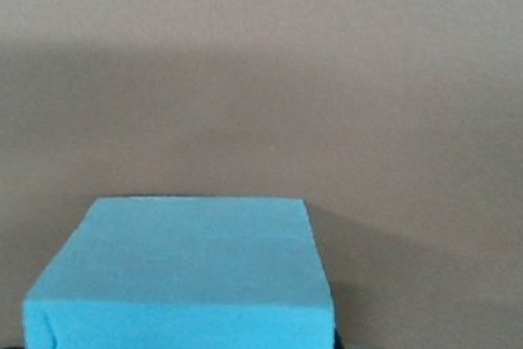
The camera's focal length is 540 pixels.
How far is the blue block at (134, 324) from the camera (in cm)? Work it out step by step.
True size ≈ 6.1 cm
Opposite edges: (25, 324), (334, 324)
Size in pixels = 334 - 25 = 309 px
Depth = focal length × true size / size in pixels = 540 × 6.1 / 309 = 10.7 cm
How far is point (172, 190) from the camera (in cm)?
15.9
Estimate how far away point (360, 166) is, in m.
0.149
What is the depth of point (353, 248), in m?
0.156
